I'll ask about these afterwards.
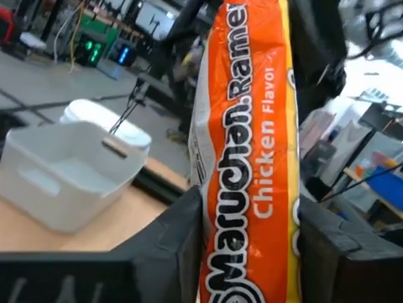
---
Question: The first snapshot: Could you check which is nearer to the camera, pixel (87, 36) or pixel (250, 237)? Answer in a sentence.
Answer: Of pixel (87, 36) and pixel (250, 237), the shallower in depth is pixel (250, 237).

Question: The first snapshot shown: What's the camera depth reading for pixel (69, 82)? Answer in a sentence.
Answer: The distance from the camera to pixel (69, 82) is 3.47 m.

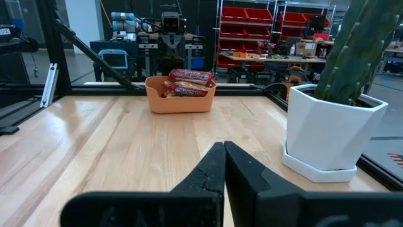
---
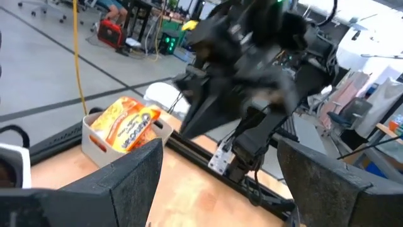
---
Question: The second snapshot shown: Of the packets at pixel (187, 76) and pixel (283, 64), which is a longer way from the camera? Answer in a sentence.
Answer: Depth comparison of the packets at pixel (187, 76) and pixel (283, 64): the farther is pixel (283, 64).

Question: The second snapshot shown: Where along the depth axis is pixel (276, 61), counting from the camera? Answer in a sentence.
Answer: As far as I can tell, pixel (276, 61) is 3.07 m from the camera.

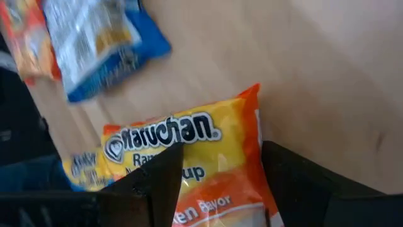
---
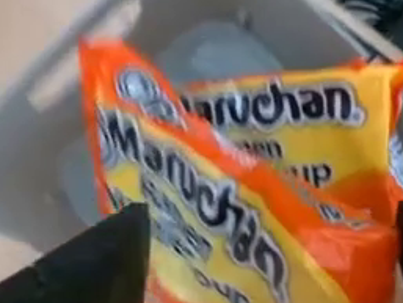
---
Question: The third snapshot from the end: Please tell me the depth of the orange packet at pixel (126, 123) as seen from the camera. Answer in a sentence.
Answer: The z-distance from the camera to the orange packet at pixel (126, 123) is 0.45 m.

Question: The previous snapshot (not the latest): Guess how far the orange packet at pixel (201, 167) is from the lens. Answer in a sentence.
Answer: The orange packet at pixel (201, 167) lies at roughly 0.11 m from the camera.

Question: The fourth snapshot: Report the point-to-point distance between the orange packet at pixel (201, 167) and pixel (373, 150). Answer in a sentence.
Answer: The segment joining the orange packet at pixel (201, 167) and pixel (373, 150) has a length of 0.08 m.

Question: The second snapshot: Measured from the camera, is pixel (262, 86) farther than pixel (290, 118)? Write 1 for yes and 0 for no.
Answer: 1

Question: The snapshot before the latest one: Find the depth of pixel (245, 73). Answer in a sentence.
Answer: The distance from the camera to pixel (245, 73) is 0.11 m.

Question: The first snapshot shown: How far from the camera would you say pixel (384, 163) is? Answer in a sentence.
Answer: Pixel (384, 163) lies at roughly 2.54 m from the camera.

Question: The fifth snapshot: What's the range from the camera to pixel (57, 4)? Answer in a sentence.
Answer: Pixel (57, 4) has a depth from the camera of 0.26 m.

